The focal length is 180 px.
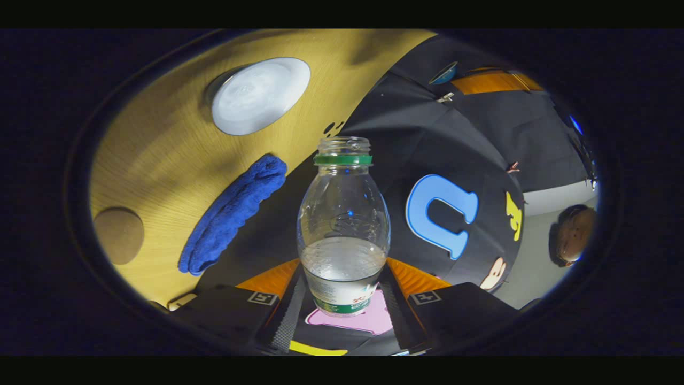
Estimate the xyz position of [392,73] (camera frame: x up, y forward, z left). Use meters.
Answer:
(0.459, 0.394, -0.162)

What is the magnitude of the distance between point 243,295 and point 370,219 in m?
0.089

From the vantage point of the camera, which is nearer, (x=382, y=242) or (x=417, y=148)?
(x=382, y=242)

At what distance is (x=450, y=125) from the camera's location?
1.329ft

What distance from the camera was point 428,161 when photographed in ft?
1.420

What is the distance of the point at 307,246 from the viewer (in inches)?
3.97

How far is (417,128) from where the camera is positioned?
42.3 centimetres

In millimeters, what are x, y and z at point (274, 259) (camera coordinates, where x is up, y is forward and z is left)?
(-212, 447, 206)

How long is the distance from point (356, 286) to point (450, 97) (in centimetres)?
62.3

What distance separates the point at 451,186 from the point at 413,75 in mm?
421

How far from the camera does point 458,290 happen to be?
0.064 meters

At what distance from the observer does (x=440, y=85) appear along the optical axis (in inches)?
14.21

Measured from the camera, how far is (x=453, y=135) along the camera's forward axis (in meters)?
0.409

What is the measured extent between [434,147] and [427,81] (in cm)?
26.5

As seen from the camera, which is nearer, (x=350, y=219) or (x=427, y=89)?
(x=350, y=219)

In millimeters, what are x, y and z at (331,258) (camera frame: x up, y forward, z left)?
(-43, 97, 7)

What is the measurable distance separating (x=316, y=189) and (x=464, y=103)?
61.5 cm

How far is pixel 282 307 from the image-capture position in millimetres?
68

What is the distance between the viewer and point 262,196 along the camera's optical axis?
319mm

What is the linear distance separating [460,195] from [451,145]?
176 mm

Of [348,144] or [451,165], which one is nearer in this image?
[348,144]
